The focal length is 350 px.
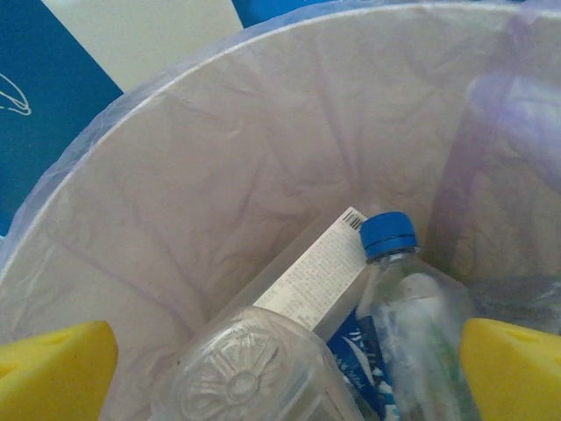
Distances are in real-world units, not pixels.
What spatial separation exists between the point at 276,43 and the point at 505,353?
0.502ft

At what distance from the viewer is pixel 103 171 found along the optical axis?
16.8 cm

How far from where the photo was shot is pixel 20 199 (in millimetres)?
377

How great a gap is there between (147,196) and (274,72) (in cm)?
9.7

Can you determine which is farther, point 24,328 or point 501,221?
point 501,221

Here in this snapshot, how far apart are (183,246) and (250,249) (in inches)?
2.57

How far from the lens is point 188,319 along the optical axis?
9.35 inches

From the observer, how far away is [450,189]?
0.21m

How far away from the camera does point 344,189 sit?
256mm

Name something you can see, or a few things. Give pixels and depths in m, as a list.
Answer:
- blue cap (388,233): 0.181 m
- bin (220,167): 0.215 m

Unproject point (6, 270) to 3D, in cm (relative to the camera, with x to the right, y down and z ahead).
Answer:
(-11.1, 2.4, 13.7)

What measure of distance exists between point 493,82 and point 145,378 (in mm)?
230

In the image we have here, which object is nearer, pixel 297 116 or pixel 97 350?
pixel 97 350

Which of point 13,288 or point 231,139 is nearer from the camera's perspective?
point 13,288

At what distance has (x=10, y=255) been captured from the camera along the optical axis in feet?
0.46

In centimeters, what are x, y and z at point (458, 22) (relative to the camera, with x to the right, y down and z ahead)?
(7.1, -7.5, 13.6)

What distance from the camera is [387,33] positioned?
0.15 m

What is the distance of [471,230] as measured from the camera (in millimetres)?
230
